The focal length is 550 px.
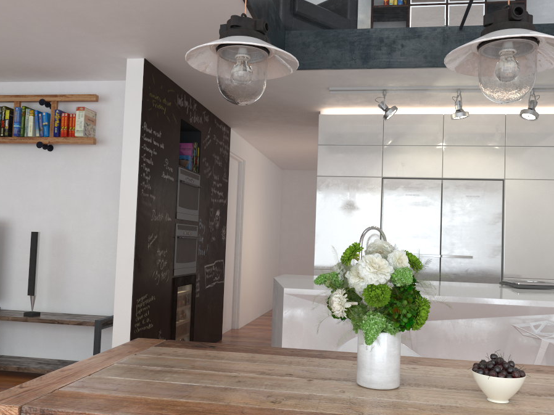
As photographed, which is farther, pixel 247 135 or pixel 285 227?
pixel 285 227

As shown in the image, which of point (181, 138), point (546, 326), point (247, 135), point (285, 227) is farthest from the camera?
point (285, 227)

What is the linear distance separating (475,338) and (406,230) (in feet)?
6.60

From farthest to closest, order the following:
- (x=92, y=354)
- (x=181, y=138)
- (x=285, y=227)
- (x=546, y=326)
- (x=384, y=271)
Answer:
(x=285, y=227) → (x=181, y=138) → (x=92, y=354) → (x=546, y=326) → (x=384, y=271)

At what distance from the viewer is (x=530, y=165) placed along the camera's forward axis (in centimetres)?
503

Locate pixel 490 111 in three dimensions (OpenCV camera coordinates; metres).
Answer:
(2.06, -0.93, 5.27)

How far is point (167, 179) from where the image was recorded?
4.65 m

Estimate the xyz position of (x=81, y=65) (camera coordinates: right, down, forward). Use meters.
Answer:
(-1.55, -1.13, 4.39)

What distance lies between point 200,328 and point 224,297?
4.07 feet

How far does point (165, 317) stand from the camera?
468 centimetres

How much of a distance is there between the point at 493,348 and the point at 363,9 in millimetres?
2409

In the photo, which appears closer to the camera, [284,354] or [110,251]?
[284,354]

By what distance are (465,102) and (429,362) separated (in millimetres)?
3568

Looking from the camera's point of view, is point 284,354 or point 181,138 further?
point 181,138

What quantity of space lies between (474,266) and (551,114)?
157 cm

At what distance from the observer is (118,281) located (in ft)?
13.4

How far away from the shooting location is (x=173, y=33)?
3.63 m

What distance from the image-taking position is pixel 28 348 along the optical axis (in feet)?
15.6

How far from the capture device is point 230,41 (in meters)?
1.64

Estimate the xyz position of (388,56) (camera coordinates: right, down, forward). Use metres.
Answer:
(0.84, -1.14, 4.12)

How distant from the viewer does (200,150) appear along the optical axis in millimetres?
5492

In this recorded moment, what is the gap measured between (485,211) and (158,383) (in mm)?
4206

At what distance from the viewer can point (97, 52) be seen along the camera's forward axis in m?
4.07
